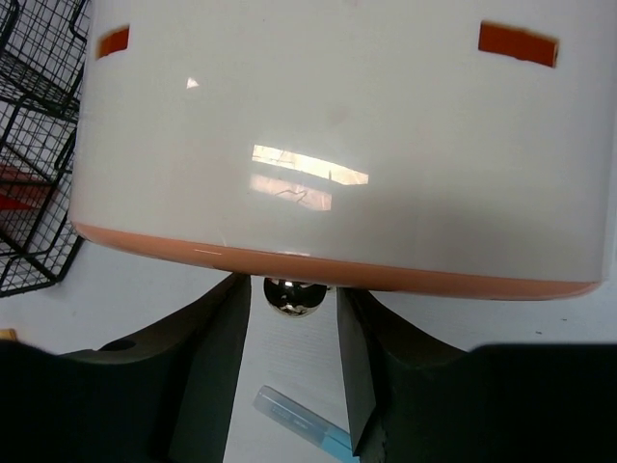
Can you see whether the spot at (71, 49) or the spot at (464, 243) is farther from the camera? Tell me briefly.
It would be the spot at (71, 49).
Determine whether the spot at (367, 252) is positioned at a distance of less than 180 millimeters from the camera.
Yes.
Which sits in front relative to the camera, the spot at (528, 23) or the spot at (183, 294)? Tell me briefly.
The spot at (528, 23), by the look of it.
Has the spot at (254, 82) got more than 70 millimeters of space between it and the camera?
Yes.
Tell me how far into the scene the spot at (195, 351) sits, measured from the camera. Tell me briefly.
The spot at (195, 351) sits about 76 millimeters away.
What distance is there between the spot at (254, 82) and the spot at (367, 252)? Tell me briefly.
I get 49 millimeters.
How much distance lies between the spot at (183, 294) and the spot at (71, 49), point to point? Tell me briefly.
About 290 millimeters, straight-line.
